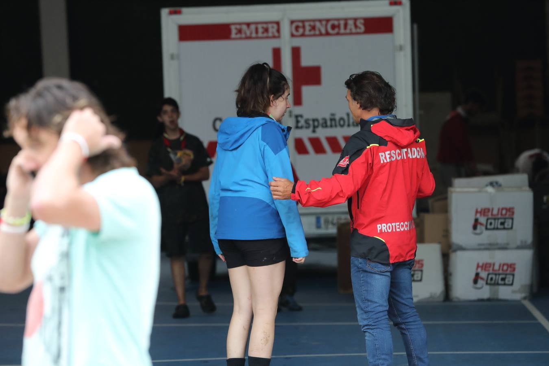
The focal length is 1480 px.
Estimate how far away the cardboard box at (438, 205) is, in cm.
1384.4
